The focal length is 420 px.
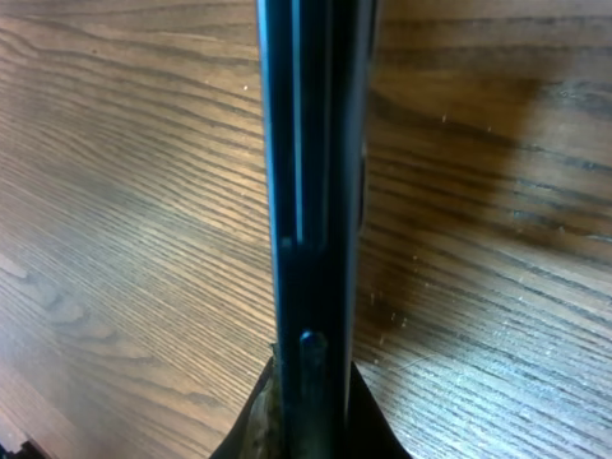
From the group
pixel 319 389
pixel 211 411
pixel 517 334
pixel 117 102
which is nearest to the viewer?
pixel 319 389

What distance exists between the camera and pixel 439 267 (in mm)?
122

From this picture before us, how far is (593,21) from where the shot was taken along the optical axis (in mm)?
87

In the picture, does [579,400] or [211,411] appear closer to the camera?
[579,400]

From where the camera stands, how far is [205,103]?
15.9 centimetres

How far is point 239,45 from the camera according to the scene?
14.3 cm

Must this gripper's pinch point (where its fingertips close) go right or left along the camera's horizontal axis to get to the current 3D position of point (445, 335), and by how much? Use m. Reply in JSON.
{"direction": "right", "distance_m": 0.039}

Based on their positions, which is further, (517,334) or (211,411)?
(211,411)

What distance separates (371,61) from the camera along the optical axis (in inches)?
4.62

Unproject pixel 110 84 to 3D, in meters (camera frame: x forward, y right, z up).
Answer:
(0.189, -0.088, 0.065)

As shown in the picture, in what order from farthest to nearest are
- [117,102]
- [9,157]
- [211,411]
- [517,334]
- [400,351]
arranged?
1. [9,157]
2. [211,411]
3. [117,102]
4. [400,351]
5. [517,334]

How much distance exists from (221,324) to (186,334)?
0.092ft

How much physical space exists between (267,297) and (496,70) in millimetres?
114

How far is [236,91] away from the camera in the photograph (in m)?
0.149

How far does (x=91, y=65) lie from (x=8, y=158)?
119 mm

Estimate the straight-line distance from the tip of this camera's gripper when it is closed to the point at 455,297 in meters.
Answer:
0.051

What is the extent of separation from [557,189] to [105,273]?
0.225 m

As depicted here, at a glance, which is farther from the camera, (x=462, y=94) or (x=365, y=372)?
(x=365, y=372)

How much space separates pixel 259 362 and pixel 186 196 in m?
0.078

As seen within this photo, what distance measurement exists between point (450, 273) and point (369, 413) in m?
0.066

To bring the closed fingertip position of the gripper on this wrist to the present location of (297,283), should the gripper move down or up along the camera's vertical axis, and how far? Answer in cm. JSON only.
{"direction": "up", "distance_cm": 2.7}

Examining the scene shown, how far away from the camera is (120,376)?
0.259 metres

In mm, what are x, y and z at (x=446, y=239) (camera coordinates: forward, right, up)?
(119, 41, -3)

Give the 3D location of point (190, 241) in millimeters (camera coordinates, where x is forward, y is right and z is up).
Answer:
(186, -51, -5)

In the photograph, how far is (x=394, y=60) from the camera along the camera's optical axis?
0.114 metres

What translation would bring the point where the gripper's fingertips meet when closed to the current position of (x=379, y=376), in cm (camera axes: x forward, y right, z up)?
(5.1, 2.2, -1.8)

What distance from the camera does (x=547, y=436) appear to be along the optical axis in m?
0.117
